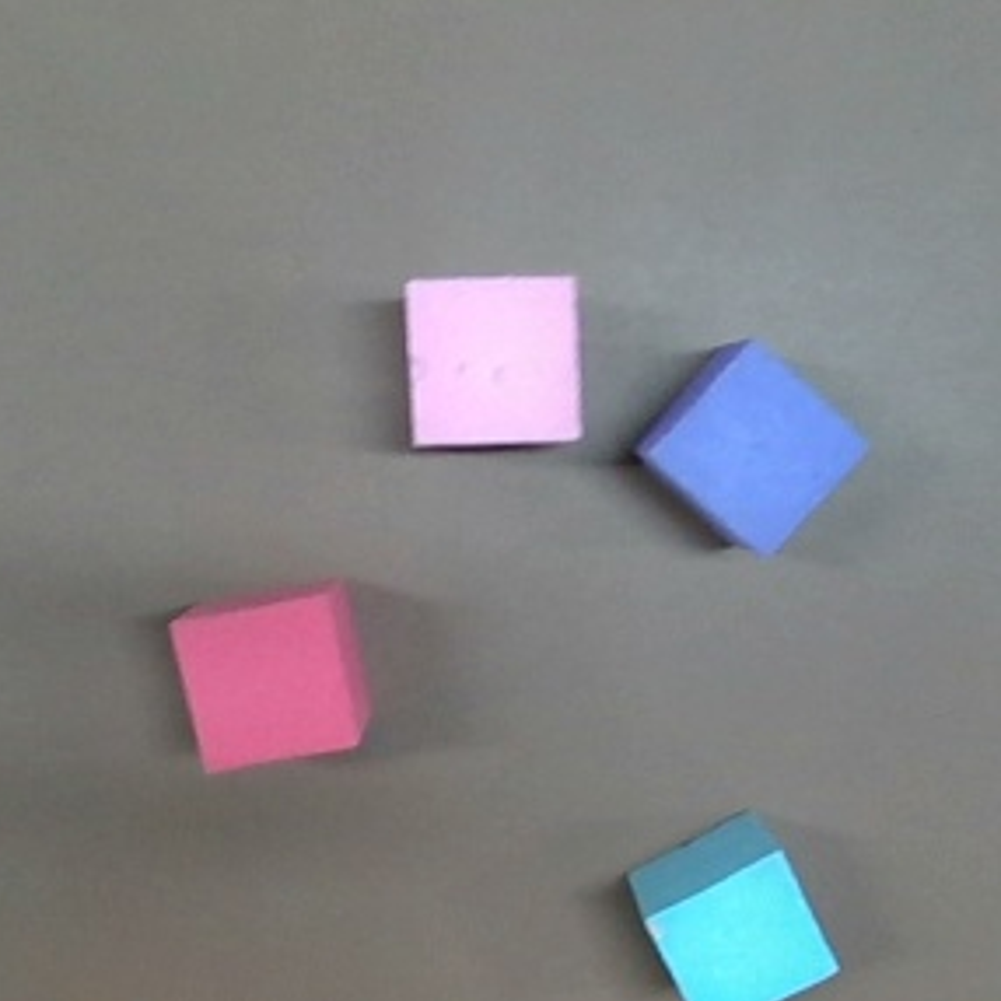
> How far into the scene is the pink block located at (495, 348), counting from the camera? Measure in inches. Return JSON.
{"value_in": 19.5}
> How wide is the pink block located at (495, 348), so I know how far to open the claw? Measure in inches. Return JSON.
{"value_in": 2.4}
> Estimate the camera's range to the blue block located at (750, 442). Measure in inches. Return JSON.
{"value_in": 19.9}
> Ignore everything else; how wide is the blue block located at (750, 442)? Measure in inches. Return JSON.
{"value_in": 2.6}
